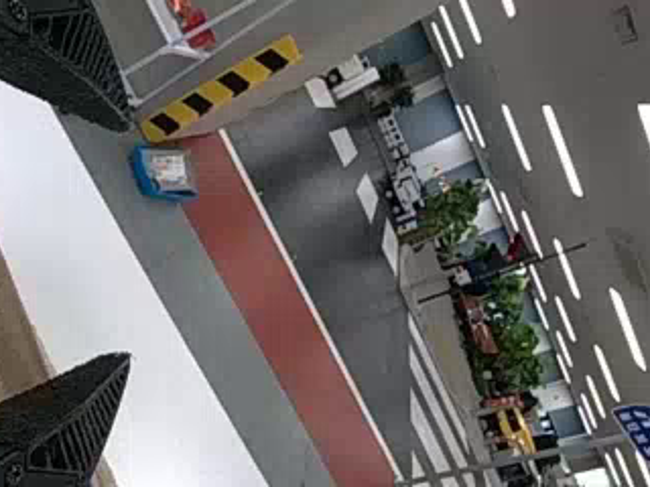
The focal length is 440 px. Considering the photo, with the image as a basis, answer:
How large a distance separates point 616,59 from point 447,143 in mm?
8635

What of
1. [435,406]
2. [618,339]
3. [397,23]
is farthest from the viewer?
[618,339]

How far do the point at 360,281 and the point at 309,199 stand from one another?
3.557 ft

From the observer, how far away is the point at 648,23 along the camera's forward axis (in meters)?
2.943

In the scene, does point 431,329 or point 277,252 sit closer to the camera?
point 277,252

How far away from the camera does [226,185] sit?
260.0cm

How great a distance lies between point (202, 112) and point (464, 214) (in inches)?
307.44

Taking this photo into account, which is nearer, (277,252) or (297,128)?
(277,252)

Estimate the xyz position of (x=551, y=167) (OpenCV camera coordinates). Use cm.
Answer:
(334.3, -113.0, 663.1)

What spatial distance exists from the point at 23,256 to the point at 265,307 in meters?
2.157

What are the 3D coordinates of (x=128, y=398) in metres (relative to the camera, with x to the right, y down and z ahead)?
(-0.155, 0.123, 0.340)

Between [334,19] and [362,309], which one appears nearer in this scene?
[334,19]

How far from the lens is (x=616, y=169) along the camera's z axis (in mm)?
4416

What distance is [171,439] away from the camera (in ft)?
1.207

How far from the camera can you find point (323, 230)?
418.2cm

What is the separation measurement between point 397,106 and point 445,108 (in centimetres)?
127.9

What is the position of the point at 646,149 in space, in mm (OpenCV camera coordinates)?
(2617, -771, 3669)

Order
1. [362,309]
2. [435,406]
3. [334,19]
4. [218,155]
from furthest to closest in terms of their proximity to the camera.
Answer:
[435,406] > [362,309] > [218,155] > [334,19]

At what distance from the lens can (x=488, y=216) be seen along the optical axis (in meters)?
11.873

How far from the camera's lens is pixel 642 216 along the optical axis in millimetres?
4304

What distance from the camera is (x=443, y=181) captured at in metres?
12.287

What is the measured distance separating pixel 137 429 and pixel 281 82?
202.2 cm

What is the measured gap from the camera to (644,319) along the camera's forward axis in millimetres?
5466
